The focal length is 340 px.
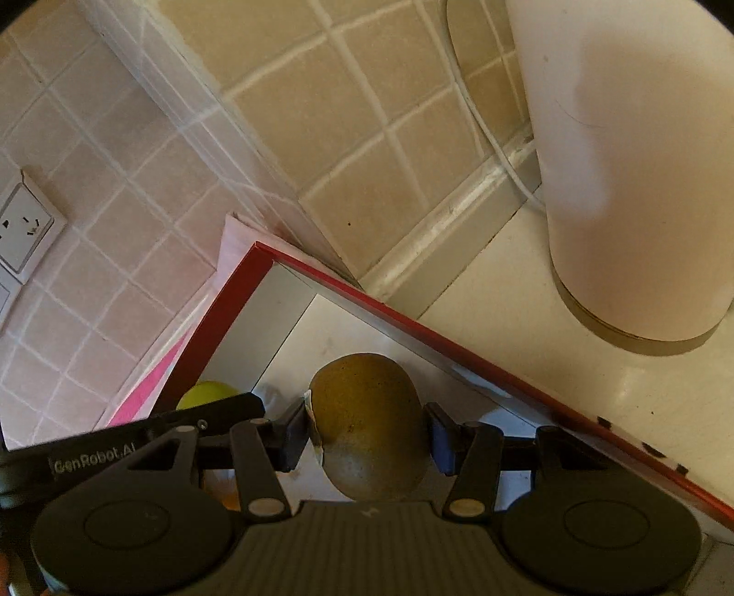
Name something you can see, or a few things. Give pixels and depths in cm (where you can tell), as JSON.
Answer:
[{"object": "brown kiwi", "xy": [367, 426], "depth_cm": 11.0}, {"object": "box", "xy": [367, 298], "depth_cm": 13.7}, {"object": "socket", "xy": [23, 225]}, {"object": "white kettle", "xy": [632, 174], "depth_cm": 10.0}]

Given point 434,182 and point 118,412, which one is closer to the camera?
point 434,182

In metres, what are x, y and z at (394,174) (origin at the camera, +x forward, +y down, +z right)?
(0.210, -0.099, 0.016)

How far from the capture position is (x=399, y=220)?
23.2cm

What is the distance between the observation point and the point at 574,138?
11.5 centimetres

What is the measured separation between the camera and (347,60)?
0.500 ft

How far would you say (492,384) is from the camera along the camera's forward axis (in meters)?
0.113

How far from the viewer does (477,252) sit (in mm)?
276

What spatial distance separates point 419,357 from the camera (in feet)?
0.599

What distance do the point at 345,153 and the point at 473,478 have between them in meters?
0.183

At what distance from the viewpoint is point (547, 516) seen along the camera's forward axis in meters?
0.049

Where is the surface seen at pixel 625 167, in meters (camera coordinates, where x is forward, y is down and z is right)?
(0.100, -0.065, 0.105)

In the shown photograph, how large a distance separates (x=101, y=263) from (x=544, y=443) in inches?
15.26

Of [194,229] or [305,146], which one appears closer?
[305,146]

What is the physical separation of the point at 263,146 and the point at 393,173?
8.9cm

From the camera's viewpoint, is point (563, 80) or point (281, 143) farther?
point (281, 143)

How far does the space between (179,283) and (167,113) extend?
0.612ft

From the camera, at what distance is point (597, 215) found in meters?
0.135
